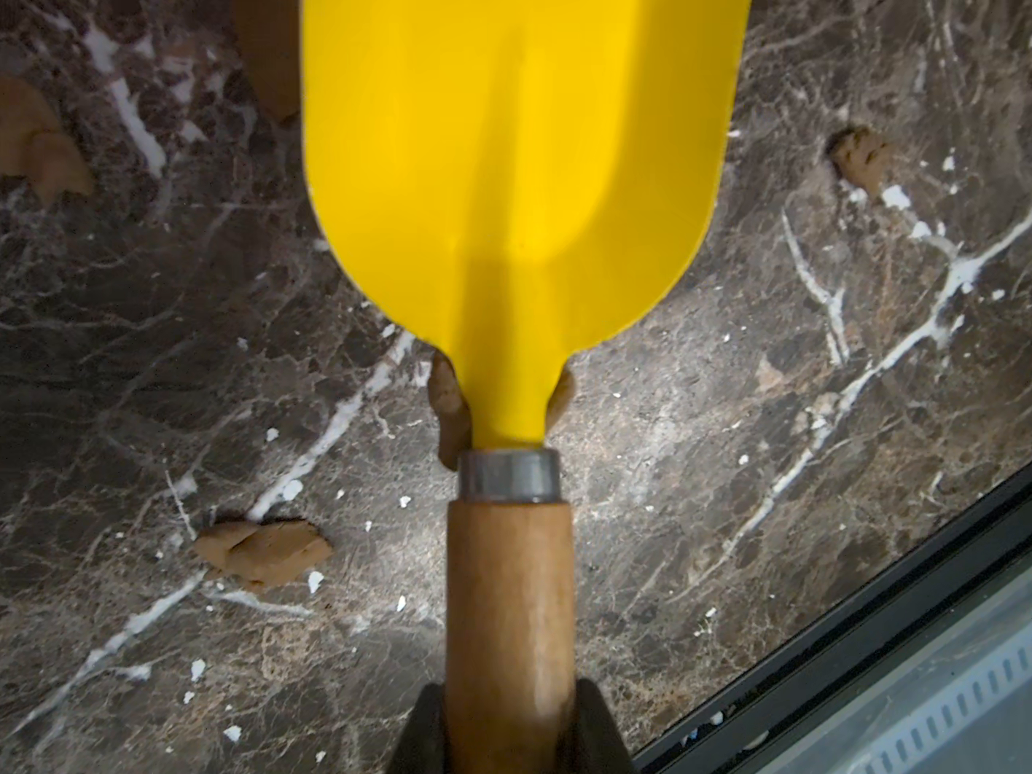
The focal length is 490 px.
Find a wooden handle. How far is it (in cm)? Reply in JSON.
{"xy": [507, 700], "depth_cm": 7.3}
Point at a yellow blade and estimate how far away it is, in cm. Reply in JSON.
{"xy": [517, 132], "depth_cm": 8.8}
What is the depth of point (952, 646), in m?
0.272
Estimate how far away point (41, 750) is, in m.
0.183
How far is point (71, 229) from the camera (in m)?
0.151
